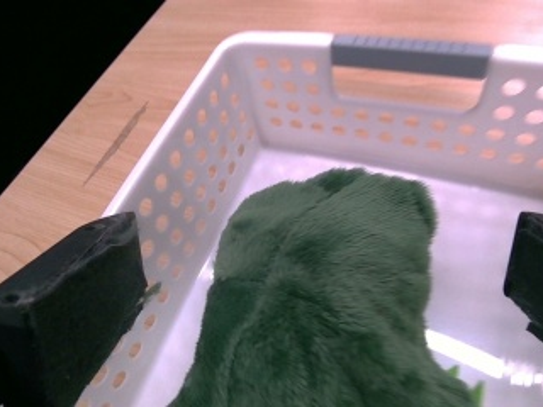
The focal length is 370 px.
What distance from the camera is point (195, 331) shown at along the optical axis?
0.676ft

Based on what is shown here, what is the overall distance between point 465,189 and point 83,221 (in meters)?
0.26

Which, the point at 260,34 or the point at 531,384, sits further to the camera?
the point at 260,34

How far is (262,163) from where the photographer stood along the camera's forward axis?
25.3cm

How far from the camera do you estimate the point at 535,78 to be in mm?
157

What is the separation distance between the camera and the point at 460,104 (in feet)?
0.82

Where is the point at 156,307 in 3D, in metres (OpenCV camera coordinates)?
(-0.060, 0.055, 0.197)

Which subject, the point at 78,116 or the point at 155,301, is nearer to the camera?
the point at 155,301

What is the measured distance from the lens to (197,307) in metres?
0.21

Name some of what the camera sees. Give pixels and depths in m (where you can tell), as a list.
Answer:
- basket (189, 178): 0.200 m
- dark green plush (333, 297)

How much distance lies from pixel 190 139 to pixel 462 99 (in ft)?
0.62

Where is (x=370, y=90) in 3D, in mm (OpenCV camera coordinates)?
(75, -85, 274)

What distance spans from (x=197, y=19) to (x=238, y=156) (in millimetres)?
227

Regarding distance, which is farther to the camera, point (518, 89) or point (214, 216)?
point (214, 216)

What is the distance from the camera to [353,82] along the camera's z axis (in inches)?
11.10

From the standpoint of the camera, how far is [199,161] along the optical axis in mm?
204

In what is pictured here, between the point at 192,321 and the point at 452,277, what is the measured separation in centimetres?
14.4

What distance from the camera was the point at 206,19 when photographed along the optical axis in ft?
1.25
